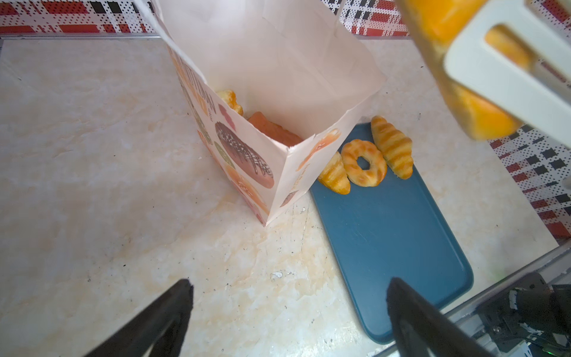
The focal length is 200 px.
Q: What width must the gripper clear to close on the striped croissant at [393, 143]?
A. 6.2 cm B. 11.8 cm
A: A
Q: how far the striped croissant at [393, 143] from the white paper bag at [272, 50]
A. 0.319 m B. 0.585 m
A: A
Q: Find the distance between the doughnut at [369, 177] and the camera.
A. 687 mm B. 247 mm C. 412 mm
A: C
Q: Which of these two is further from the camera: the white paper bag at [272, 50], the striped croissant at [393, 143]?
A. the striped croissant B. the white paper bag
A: A
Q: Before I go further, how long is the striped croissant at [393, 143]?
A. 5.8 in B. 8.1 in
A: A
